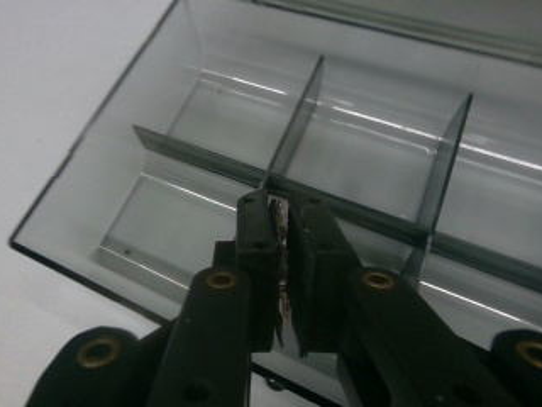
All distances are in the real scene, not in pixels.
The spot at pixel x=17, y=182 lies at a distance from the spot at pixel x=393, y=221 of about 171 mm.
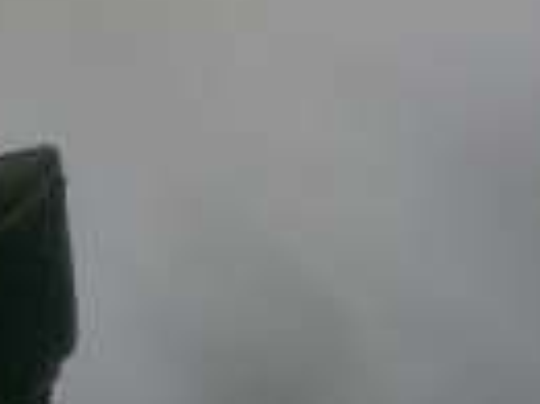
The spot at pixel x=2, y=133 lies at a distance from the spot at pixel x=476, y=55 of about 94 mm.
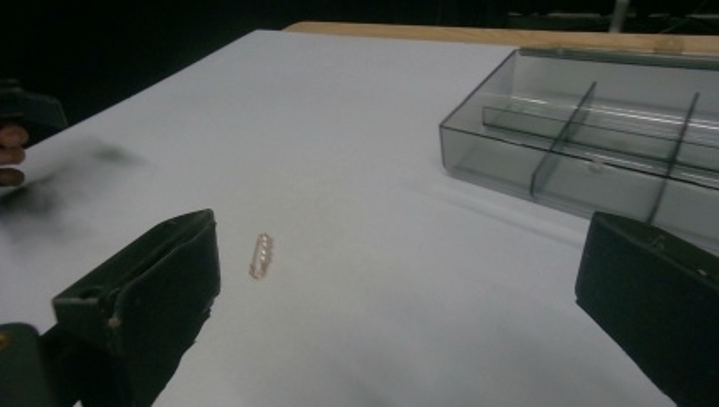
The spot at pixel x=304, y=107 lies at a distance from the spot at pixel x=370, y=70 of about 96 mm.
